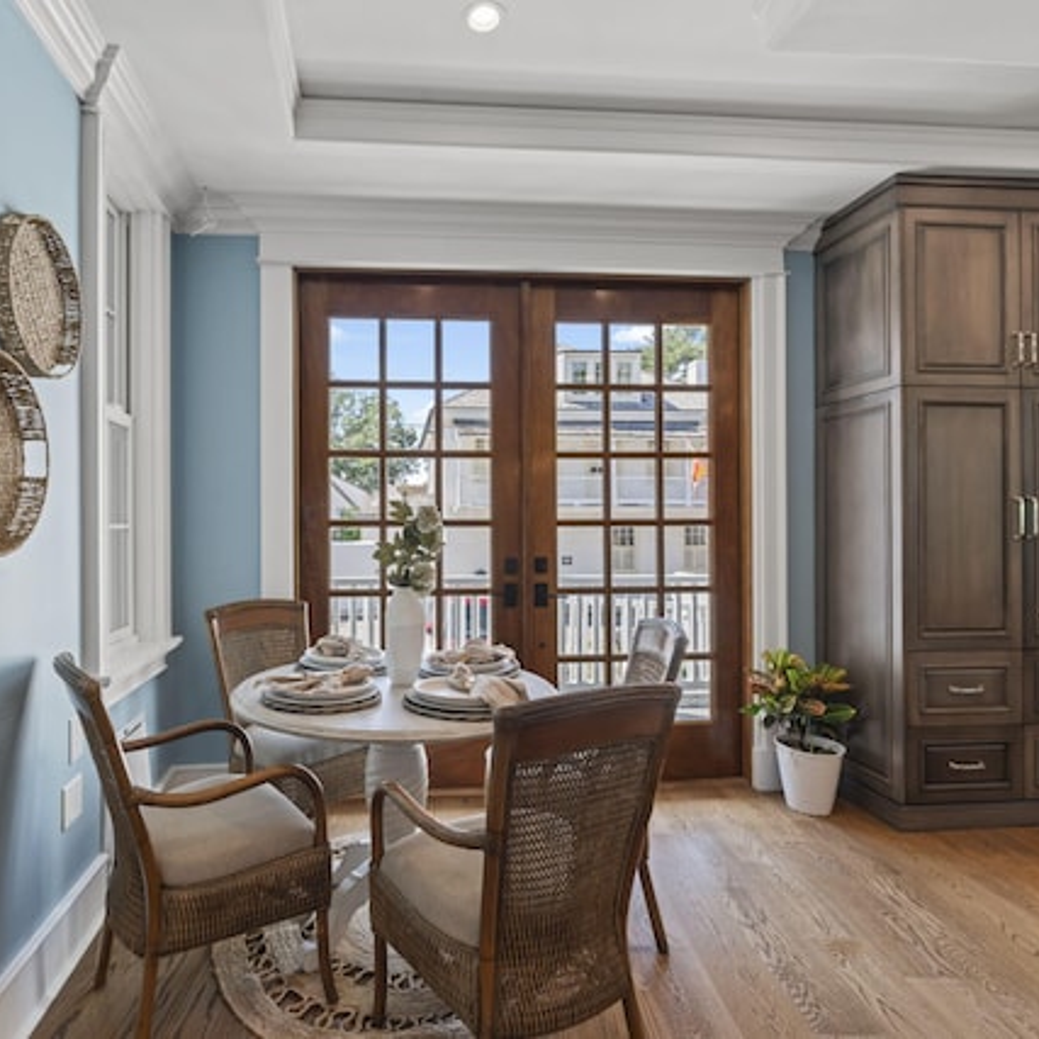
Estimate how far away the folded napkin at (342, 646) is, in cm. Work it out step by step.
Opposite edges: (314, 644), (365, 647)
Physical span ≈ 16.4 cm
Span in the image = sqrt((365 - 314)^2 + (647 - 644)^2) = 51 px
Focal length ≈ 760 px
Distance = focal length * physical span / span in the image = 760 * 16.4 / 51 = 244.4 cm
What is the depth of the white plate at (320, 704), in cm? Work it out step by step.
Opposite edges: (259, 702), (381, 702)
Physical span ≈ 31.5 cm
Span in the image = 381 - 259 = 122 px
Distance = focal length * physical span / span in the image = 760 * 31.5 / 122 = 196.2 cm
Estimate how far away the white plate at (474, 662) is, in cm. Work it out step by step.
Opposite edges: (422, 662), (517, 660)
Physical span ≈ 28.4 cm
Span in the image = sqrt((517 - 422)^2 + (662 - 660)^2) = 95 px
Distance = focal length * physical span / span in the image = 760 * 28.4 / 95 = 227.2 cm
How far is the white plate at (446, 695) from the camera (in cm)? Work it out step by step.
Opposite edges: (405, 695), (487, 707)
Physical span ≈ 21.5 cm
Span in the image = sqrt((487 - 405)^2 + (707 - 695)^2) = 83 px
Distance = focal length * physical span / span in the image = 760 * 21.5 / 83 = 196.9 cm
